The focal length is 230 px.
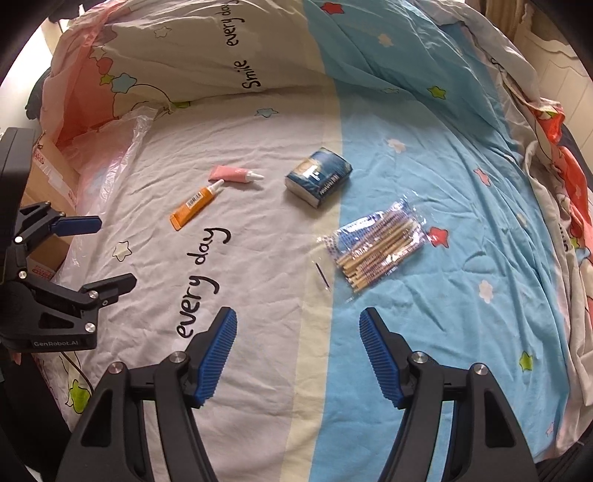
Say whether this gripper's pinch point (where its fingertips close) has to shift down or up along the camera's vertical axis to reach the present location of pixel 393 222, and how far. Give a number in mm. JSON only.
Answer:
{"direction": "up", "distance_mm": 67}

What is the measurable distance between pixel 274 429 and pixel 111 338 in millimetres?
199

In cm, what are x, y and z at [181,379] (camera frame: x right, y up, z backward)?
(-4.1, -4.4, -6.3)

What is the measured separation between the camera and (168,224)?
0.753ft

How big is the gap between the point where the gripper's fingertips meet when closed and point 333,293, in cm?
7.3

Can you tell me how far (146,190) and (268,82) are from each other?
10.22 inches

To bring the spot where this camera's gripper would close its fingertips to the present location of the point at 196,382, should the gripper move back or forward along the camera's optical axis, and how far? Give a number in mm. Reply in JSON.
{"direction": "back", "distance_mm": 66}

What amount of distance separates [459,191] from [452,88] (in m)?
0.211

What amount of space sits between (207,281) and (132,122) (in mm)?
343

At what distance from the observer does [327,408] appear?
15.6 centimetres

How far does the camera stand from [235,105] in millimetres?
316

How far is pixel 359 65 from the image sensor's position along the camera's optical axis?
0.258 metres

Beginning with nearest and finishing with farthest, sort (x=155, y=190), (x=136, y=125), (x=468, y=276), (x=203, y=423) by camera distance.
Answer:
(x=203, y=423) < (x=468, y=276) < (x=155, y=190) < (x=136, y=125)

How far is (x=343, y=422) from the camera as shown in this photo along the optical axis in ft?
0.493

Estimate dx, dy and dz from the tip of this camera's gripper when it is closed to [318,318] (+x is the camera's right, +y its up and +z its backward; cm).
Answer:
(1.7, -1.9, -5.8)

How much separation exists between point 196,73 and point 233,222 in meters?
0.302

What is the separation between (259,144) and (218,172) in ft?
0.224

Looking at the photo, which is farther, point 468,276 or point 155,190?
point 155,190

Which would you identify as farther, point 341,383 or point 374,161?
point 374,161

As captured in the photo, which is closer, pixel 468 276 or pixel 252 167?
pixel 468 276

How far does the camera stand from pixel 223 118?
30.2 centimetres

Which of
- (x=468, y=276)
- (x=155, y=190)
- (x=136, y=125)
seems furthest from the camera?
(x=136, y=125)

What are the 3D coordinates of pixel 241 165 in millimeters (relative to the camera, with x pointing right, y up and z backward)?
(-68, 108, -257)

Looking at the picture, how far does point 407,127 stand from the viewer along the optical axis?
279mm

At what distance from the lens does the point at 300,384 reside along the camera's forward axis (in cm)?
16.6

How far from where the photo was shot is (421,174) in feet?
0.802

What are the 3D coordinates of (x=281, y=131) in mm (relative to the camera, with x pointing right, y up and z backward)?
(-21, 168, -280)
